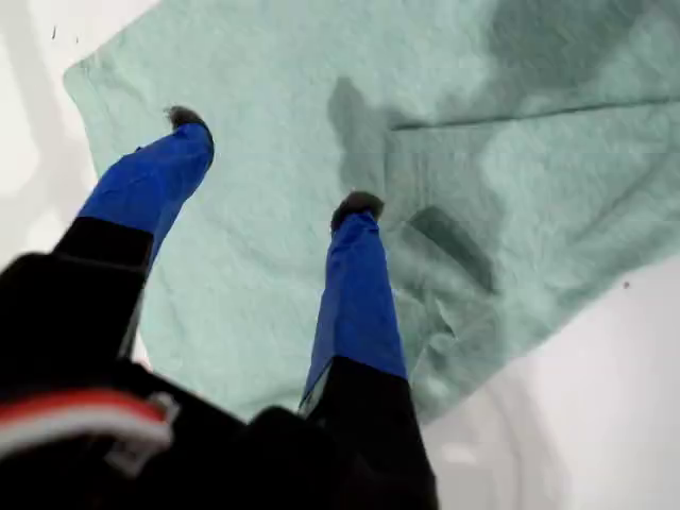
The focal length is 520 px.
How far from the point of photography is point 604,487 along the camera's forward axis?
10.08 inches
